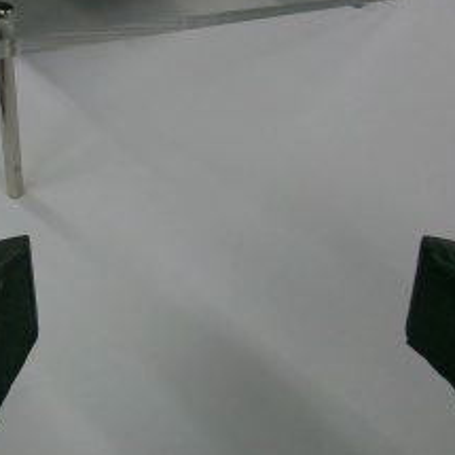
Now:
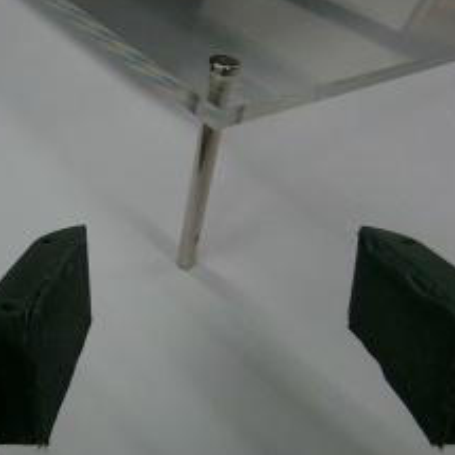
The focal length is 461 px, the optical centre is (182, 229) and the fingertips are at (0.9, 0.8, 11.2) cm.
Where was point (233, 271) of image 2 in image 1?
[61, 203]
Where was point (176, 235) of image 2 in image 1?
[1, 166]
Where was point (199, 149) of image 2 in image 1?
out of view
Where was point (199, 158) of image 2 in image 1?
[0, 93]
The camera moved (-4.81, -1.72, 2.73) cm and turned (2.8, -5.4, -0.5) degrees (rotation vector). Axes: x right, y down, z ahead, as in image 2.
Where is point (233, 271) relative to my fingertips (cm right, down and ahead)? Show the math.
Same point in image 1: (61, 203)
Lens distortion: small
Without the rotation = (61, 203) rotated by (-2.8, 5.4, 0.5) degrees = (107, 225)
Shift in x = 107 - 233 = -126 px
Pixels from centre = 107 - 182 = -75 px
Depth = (focal length · move right - pixels from centre · move ahead) / shift = (461 · (-4.81) - (-75) · 2.73) / (-126) = (-2217.41 - (-204.75)) / (-126) = -2012.66 / (-126) = 16.0 cm
Right of the camera = (x - centre x) · depth / focal length = (233 - 182) · 16.0 / 461 = 1.8 cm
Down from the camera = (y - centre y) · depth / focal length = (271 - 229) · 16.0 / 461 = 1.5 cm
Offset = (right, down, depth) - fingertips = (1.8, 1.5, 16.0) - (0.9, 0.8, 11.2) = (0.9, 0.7, 4.8) cm
Between the fingers? no
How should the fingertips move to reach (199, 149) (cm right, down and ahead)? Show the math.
Same point in image 1: out of view, so can't triangulate
Estimated depth ≈ 12.7 cm
Right of the camera = (x - centre x) · depth / focal length = (199 - 182) · 12.7 / 461 = 0.5 cm
Down from the camera = (y - centre y) · depth / focal length = (149 - 229) · 12.7 / 461 = -2.2 cm
Offset = (right, down, depth) - fingertips = (0.5, -2.2, 12.7) - (0.9, 0.8, 11.2) = (-0.4, -3.0, 1.5) cm
Between the fingers? no
